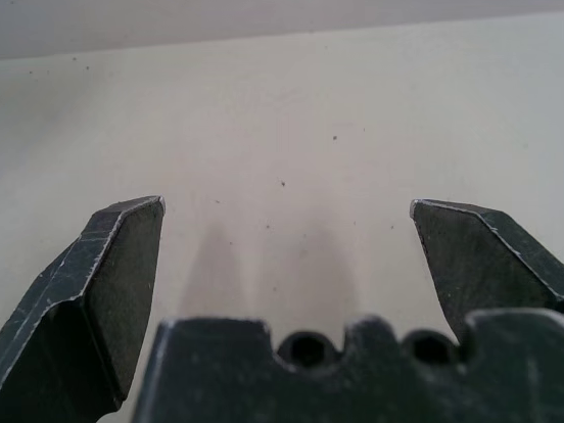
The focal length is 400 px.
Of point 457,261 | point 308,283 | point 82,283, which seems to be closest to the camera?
point 82,283

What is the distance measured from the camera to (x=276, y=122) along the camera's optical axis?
16.9cm

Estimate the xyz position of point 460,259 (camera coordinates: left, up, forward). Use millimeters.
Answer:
(-36, -10, 84)

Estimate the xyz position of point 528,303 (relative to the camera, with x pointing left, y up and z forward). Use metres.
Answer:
(-0.039, -0.015, 0.066)

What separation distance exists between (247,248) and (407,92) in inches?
4.08

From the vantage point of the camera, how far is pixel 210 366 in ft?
0.169

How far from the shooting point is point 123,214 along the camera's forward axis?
0.249 feet

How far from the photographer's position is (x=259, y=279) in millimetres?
125

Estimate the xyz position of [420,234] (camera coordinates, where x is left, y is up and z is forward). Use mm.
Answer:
(-34, -6, 103)

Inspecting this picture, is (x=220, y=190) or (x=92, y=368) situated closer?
(x=92, y=368)

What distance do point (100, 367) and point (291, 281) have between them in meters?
0.068

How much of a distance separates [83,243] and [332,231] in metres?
0.083

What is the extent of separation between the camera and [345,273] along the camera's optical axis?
12.4 cm

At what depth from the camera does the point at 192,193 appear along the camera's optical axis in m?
0.145

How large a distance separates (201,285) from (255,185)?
0.043 meters

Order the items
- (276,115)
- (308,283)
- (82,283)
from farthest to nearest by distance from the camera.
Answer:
(276,115), (308,283), (82,283)

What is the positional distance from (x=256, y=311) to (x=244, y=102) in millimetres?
97

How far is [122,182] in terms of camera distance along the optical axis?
14.9 centimetres

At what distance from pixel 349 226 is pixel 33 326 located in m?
0.099

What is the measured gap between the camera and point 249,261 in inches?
5.05

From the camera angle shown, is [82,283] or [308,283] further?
[308,283]

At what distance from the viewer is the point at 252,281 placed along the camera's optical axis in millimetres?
124
